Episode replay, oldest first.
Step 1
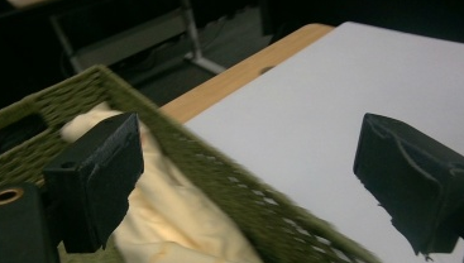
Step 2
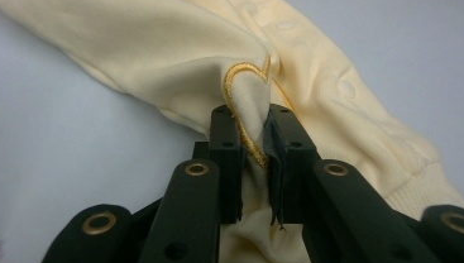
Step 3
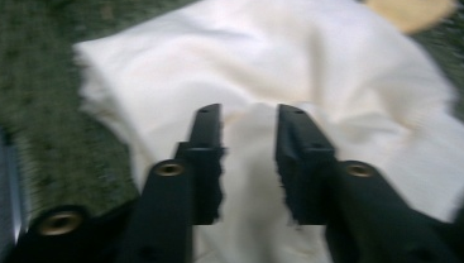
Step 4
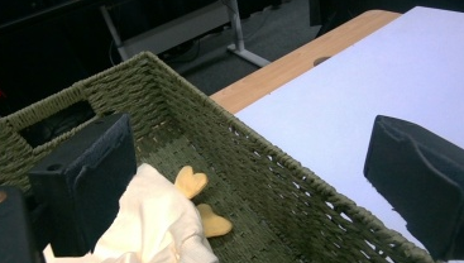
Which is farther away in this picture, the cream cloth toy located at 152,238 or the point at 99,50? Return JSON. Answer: {"estimate": "point at 99,50"}
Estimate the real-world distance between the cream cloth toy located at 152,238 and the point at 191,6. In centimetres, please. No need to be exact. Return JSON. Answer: {"estimate_cm": 176}
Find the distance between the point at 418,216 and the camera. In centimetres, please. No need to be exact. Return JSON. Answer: {"estimate_cm": 7}
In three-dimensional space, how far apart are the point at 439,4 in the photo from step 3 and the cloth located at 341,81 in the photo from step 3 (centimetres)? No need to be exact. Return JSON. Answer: {"estimate_cm": 6}
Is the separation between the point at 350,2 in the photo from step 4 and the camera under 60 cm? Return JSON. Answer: {"estimate": false}
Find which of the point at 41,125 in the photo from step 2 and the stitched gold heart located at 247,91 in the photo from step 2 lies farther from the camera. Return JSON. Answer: {"estimate": "point at 41,125 in the photo from step 2"}
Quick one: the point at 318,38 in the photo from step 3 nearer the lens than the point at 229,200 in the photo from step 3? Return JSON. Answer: {"estimate": false}
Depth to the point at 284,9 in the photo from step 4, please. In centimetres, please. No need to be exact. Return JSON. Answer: {"estimate_cm": 246}
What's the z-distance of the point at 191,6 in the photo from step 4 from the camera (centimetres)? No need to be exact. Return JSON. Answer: {"estimate_cm": 175}
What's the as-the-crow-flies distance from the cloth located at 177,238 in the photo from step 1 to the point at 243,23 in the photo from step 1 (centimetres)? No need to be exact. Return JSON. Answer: {"estimate_cm": 247}
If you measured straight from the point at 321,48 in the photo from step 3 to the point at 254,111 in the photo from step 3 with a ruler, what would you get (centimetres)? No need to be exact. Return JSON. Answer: {"estimate_cm": 5}
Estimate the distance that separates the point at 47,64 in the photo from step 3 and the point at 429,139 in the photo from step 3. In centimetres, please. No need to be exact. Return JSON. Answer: {"estimate_cm": 21}
